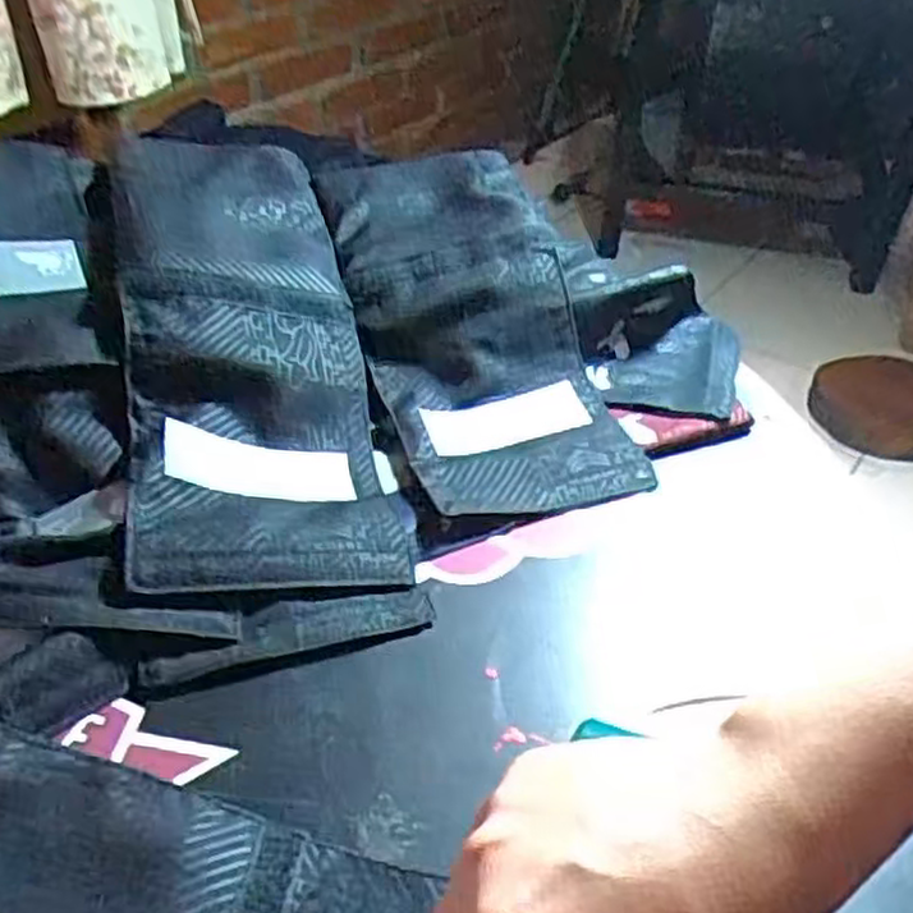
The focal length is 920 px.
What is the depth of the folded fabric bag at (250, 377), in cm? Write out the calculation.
Endpoints: (256, 145), (271, 589)
Physical size ≈ 26.5 cm
Apparent size = √((271 - 256)² + (589 - 145)²) = 444 px
Distance = focal length · physical size / apparent size = 920 · 26.5 / 444 = 54.9 cm
